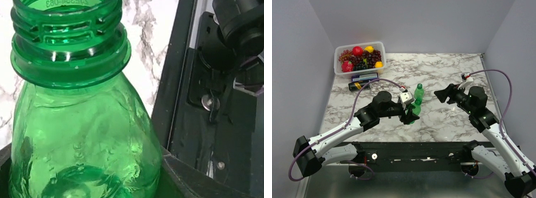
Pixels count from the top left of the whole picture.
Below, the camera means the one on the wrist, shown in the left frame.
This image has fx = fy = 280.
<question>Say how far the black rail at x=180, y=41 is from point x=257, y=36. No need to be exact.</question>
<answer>15 cm</answer>
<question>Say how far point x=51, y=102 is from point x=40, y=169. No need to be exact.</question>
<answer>2 cm</answer>
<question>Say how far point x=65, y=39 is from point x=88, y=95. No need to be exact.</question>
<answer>2 cm</answer>
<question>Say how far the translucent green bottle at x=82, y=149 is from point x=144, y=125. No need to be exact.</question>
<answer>3 cm</answer>
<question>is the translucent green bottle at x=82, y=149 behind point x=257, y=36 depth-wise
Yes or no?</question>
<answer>no</answer>
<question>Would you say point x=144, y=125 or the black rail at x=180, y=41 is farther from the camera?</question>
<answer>the black rail at x=180, y=41</answer>
